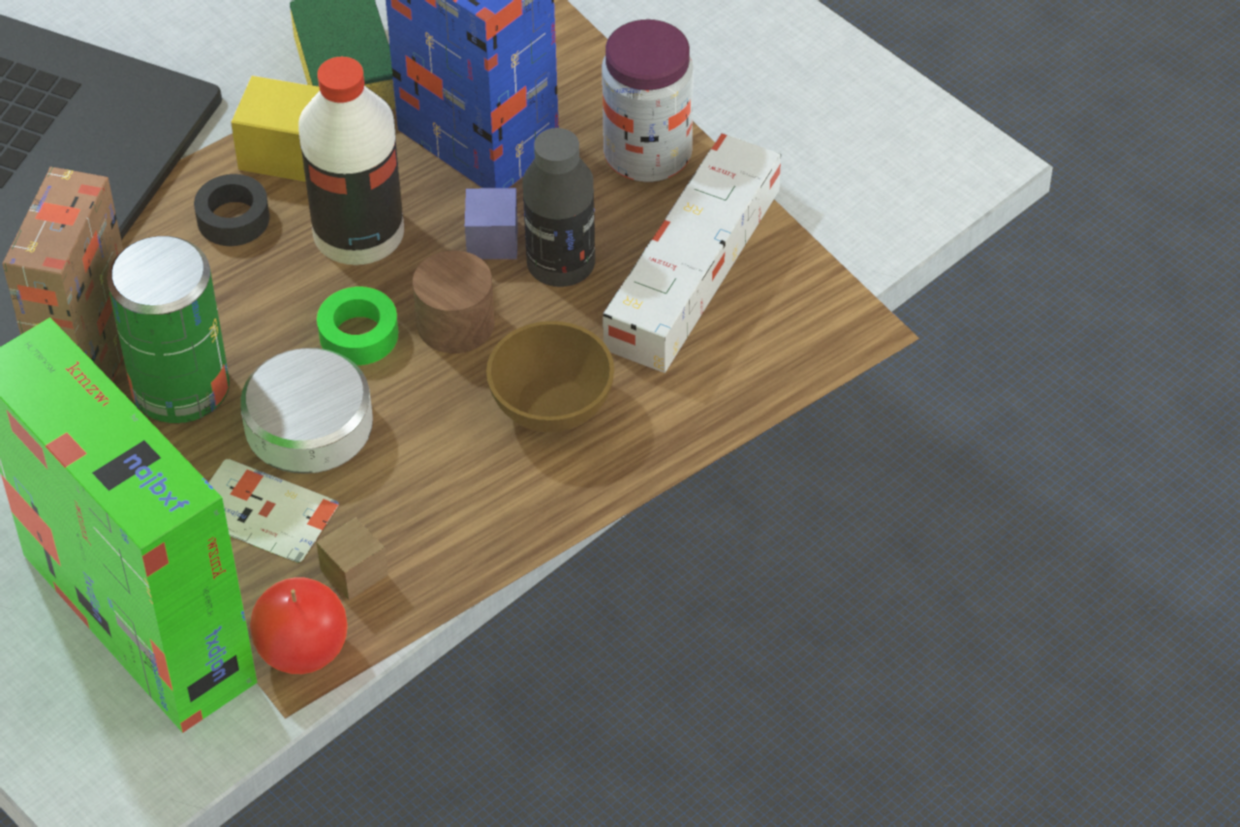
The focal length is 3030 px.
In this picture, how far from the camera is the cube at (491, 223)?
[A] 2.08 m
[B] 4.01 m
A
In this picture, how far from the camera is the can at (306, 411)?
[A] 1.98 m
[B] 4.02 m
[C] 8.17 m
A
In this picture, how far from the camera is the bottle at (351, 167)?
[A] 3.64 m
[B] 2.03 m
B
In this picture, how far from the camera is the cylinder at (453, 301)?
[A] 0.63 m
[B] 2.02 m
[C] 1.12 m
B
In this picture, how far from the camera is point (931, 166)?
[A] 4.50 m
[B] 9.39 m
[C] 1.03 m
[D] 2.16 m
D
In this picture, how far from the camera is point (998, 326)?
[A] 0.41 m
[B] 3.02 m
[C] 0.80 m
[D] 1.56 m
B
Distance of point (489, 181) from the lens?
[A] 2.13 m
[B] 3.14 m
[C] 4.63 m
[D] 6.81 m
A
